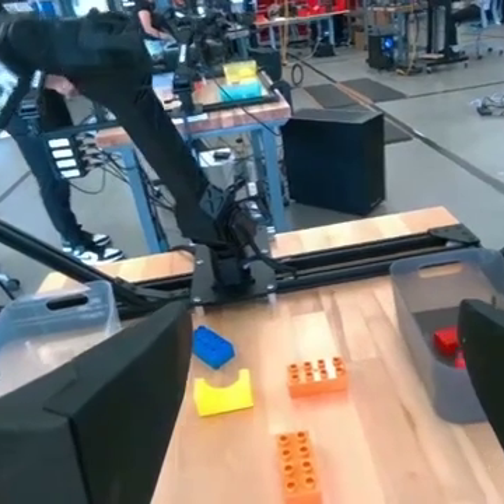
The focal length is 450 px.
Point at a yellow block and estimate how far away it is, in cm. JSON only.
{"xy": [217, 401], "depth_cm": 50.5}
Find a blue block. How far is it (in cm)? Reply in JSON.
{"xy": [213, 349], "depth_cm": 56.3}
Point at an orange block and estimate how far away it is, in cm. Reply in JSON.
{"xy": [297, 466], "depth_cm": 40.5}
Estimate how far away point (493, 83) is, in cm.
495.8
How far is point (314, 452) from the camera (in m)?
0.438
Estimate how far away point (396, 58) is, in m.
5.506
